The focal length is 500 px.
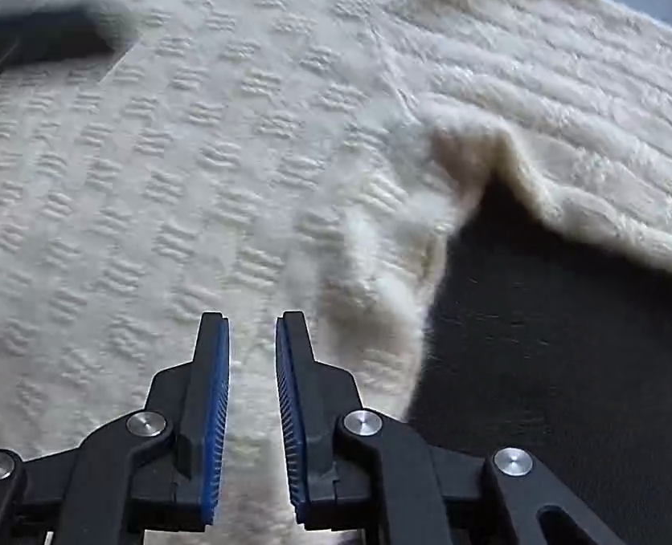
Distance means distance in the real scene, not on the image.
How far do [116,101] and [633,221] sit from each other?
0.211 m

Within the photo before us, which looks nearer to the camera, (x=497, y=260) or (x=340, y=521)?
(x=340, y=521)

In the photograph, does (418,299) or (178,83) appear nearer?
(418,299)

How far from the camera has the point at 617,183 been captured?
0.477 feet

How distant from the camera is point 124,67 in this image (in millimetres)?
202

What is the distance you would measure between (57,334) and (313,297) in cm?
9.1

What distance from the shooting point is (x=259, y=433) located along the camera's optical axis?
13.4 centimetres

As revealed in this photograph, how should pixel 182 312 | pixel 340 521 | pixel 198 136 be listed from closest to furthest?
pixel 340 521, pixel 182 312, pixel 198 136

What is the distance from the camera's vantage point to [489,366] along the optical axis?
5.22 inches

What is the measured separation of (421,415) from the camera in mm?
130

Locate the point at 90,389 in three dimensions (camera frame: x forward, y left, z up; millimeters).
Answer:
(144, 77, -41)

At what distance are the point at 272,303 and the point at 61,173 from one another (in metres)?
0.113

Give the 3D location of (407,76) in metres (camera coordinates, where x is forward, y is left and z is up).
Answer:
(0.174, -0.029, 0.072)

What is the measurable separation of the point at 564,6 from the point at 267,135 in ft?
0.469

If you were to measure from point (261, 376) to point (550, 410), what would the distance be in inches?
3.26

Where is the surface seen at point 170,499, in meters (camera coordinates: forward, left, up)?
(0.067, 0.023, -0.036)

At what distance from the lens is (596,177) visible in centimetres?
14.7

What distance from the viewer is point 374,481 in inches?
2.87

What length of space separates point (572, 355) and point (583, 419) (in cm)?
1.9

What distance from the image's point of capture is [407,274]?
0.144m

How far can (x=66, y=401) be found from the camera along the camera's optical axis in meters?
0.143

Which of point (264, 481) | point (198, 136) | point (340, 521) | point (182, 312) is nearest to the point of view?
point (340, 521)
